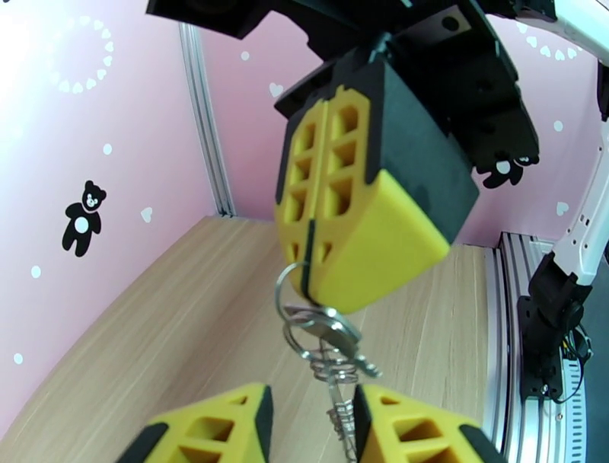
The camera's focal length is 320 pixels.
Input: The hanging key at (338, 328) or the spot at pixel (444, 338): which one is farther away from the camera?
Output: Of the pair the hanging key at (338, 328) and the spot at pixel (444, 338), the one farther out is the spot at pixel (444, 338).
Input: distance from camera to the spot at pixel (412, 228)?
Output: As far as I can tell, the spot at pixel (412, 228) is 7.8 cm from the camera.
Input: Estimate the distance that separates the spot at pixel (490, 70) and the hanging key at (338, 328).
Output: The real-world distance between the spot at pixel (490, 70) and the hanging key at (338, 328) is approximately 9.2 cm.
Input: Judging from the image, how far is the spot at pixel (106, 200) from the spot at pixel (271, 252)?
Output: The spot at pixel (271, 252) lies at a distance from the spot at pixel (106, 200) of about 37.5 cm.
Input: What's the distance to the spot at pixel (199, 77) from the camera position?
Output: The distance from the camera to the spot at pixel (199, 77) is 71.1 cm.
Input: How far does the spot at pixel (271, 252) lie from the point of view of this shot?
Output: From the lens, the spot at pixel (271, 252) is about 66.2 cm away.
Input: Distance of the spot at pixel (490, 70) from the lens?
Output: Looking through the camera, the spot at pixel (490, 70) is about 7.8 cm away.
